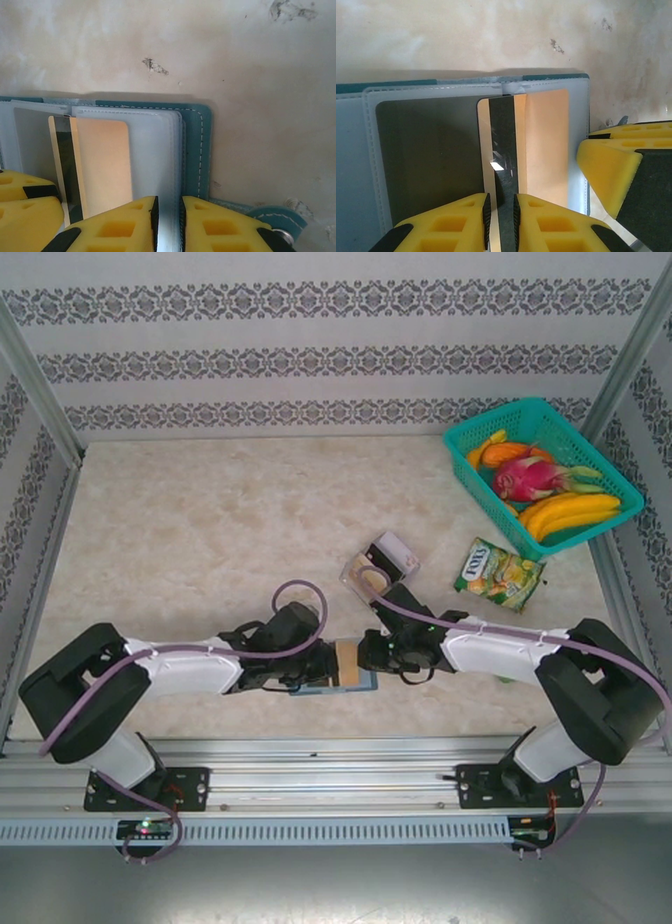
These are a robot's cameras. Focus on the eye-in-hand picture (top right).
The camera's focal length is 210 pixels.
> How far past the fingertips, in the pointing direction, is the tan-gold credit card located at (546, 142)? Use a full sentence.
Counting only the direction the gripper points, the tan-gold credit card located at (546, 142) is ahead of the jaw tips by 1.1 in.
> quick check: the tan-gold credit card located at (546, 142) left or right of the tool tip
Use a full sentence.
To bring the tool in line with the tan-gold credit card located at (546, 142), nudge it right.
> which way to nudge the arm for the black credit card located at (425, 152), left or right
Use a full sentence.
Aligning the TCP with the black credit card located at (425, 152) requires a shift to the left.
